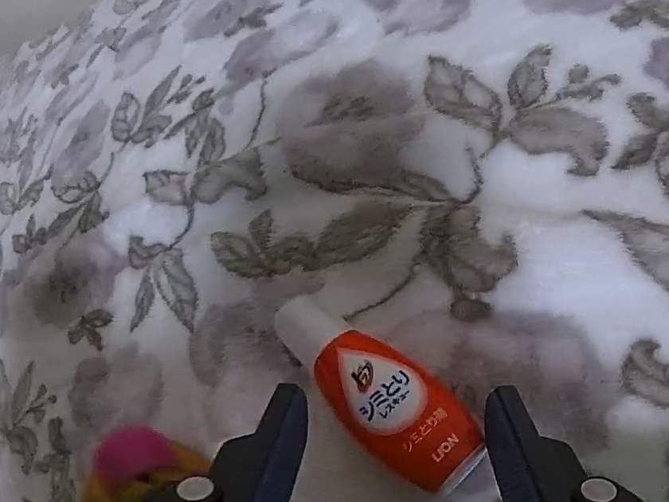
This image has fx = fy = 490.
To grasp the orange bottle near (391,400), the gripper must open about 2.7 centimeters.
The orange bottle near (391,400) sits 12.9 centimeters from the camera.
